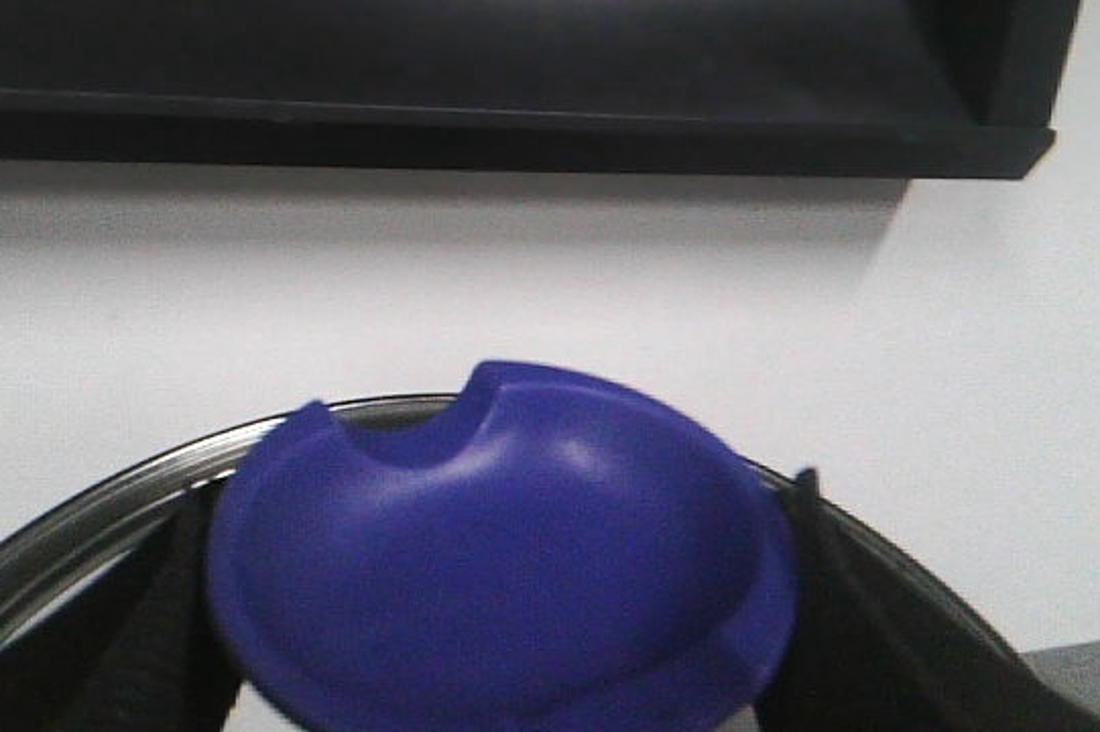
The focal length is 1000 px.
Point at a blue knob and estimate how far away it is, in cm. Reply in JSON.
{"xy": [521, 592], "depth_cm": 11.1}
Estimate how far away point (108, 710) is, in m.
0.077
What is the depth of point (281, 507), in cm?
11.2
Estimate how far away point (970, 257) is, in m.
0.509
